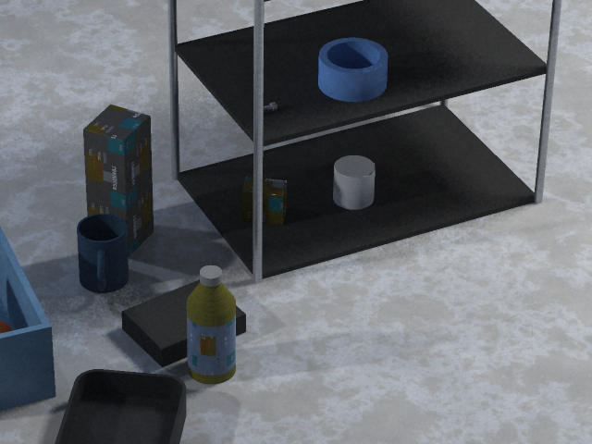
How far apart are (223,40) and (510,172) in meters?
0.499

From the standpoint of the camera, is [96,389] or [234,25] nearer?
[96,389]

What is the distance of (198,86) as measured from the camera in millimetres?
3569

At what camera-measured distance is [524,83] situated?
11.781ft

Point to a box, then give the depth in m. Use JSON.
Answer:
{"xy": [120, 170], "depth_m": 3.090}

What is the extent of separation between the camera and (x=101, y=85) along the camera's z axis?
356.7 centimetres

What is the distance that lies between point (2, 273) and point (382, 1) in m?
0.740

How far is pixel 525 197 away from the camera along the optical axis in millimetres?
3305

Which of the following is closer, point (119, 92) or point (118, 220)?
point (118, 220)

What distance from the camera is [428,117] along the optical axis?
348.5 cm

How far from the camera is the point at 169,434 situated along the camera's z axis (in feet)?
9.362

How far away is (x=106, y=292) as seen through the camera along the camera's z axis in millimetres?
3107

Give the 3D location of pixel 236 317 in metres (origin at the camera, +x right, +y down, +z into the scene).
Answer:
(-0.083, 0.133, 3.011)

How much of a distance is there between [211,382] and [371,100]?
0.475m

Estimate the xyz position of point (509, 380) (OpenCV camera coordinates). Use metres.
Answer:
(0.291, 0.216, 2.959)

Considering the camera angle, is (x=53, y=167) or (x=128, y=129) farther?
(x=53, y=167)

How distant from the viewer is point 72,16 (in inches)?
147.67

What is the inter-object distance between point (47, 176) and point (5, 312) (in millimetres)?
349
